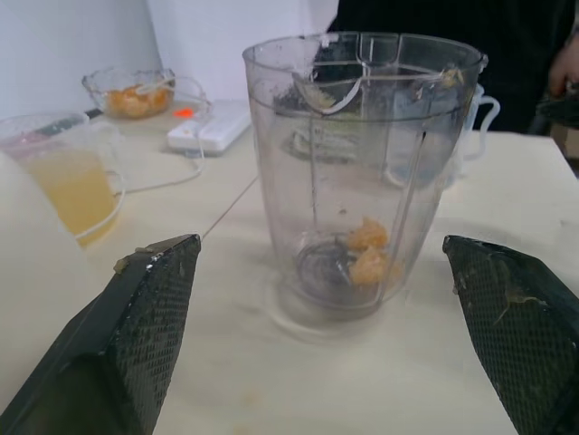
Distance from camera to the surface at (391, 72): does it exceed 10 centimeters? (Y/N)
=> Y
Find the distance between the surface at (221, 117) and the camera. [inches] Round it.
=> About 22 inches
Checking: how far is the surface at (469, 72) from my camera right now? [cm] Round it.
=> About 15 centimeters
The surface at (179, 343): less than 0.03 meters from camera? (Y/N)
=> N
